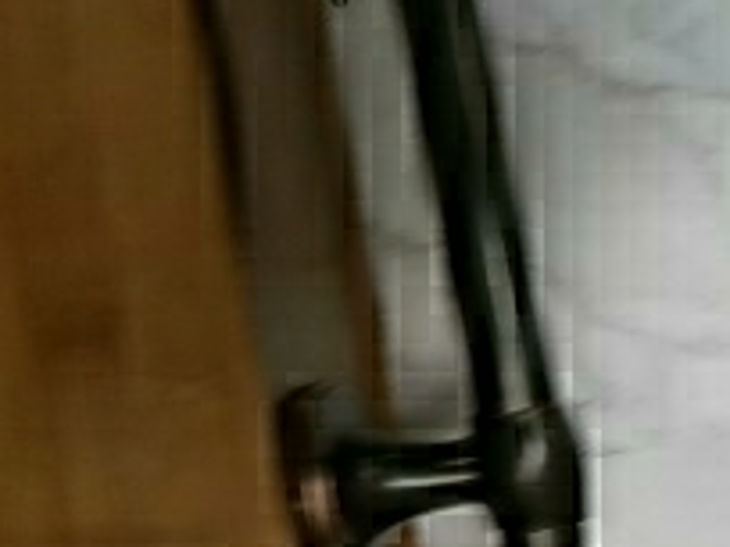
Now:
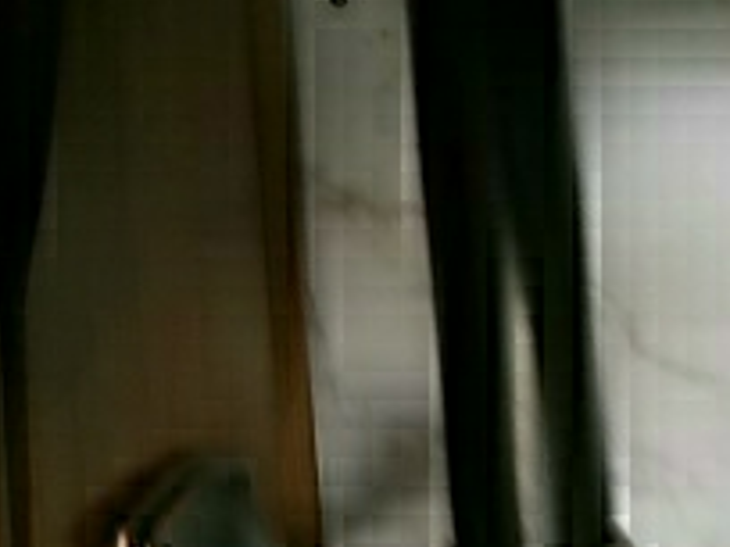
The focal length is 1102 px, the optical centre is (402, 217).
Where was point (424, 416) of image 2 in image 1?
[457, 375]
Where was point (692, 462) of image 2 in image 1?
[633, 389]
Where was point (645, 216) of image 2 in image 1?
[589, 232]
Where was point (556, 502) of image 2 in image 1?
[526, 380]
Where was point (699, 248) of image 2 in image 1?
[625, 250]
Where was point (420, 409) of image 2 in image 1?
[455, 371]
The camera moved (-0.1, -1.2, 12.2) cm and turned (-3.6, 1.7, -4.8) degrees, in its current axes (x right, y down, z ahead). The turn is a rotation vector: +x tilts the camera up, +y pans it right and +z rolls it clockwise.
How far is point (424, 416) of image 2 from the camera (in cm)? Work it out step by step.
Same point in image 1: (457, 375)
Lens distortion: small
With the camera's turn undone = (457, 375) rotated by (3.6, -1.7, 4.8) degrees = (414, 307)
Shift in y = 307 - 416 = -109 px
Pixels from centre = 307 - 217 = 90 px
Depth = (focal length · move down - pixels from centre · move ahead) / shift = (1102 · (-1.2) - 90 · 12.2) / (-109) = (-1322.4 - 1098) / (-109) = -2420.4 / (-109) = 22.2 cm
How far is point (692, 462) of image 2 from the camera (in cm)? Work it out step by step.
Same point in image 1: (633, 389)
Lens distortion: small
With the camera's turn undone = (633, 389) rotated by (3.6, -1.7, 4.8) degrees = (585, 335)
Shift in y = 335 - 462 = -127 px
Pixels from centre = 335 - 217 = 118 px
Depth = (focal length · move down - pixels from centre · move ahead) / shift = (1102 · (-1.2) - 118 · 12.2) / (-127) = (-1322.4 - 1439.6) / (-127) = -2762 / (-127) = 21.7 cm
